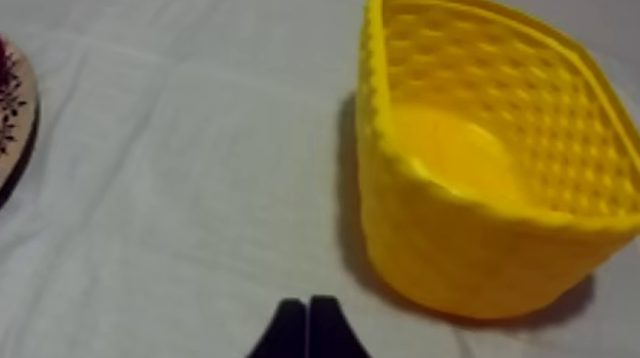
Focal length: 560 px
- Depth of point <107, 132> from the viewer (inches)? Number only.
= 13.8
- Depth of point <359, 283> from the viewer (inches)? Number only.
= 12.2
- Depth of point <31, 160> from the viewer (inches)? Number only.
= 12.5
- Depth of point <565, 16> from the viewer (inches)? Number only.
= 23.0
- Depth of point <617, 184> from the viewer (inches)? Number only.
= 12.2
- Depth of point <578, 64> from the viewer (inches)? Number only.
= 14.5
